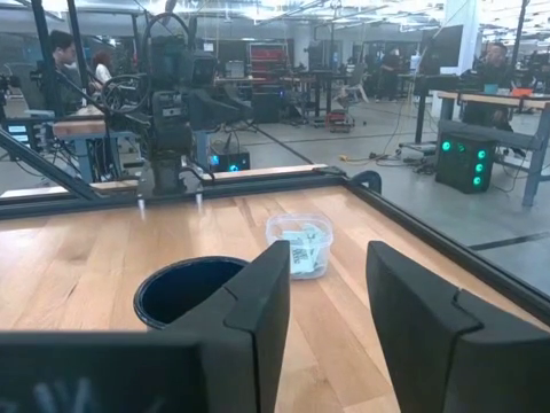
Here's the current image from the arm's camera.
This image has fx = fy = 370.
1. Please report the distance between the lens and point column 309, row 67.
447cm.
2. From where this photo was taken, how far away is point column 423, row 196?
306cm.
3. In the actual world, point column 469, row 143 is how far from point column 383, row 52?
190cm.
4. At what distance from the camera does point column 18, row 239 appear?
57cm.
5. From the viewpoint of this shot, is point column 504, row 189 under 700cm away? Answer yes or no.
Yes.
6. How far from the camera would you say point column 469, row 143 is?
308cm.
